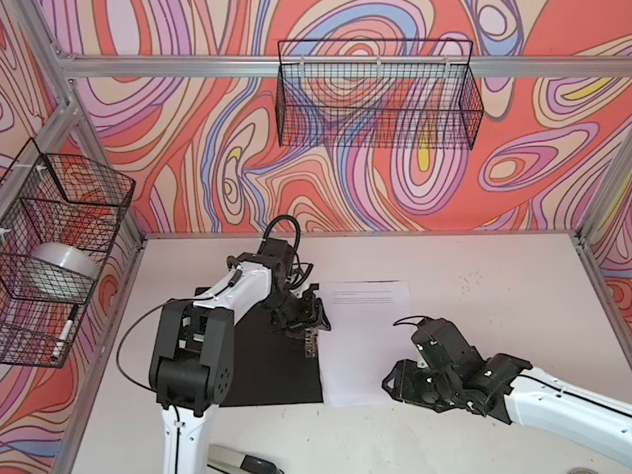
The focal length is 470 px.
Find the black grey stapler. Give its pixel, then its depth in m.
(261, 473), 0.799 m
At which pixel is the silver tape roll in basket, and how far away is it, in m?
(66, 257), 0.758 m
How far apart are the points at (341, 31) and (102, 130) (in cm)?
56.0
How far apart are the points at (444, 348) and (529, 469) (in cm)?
37.3
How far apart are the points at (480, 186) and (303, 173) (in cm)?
44.5
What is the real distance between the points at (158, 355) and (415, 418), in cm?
52.5
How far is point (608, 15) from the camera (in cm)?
89.7
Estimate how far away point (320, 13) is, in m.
0.878
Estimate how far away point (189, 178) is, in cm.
114.5
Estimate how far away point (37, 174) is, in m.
0.817
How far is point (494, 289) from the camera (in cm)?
112.7
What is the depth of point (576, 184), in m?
1.183
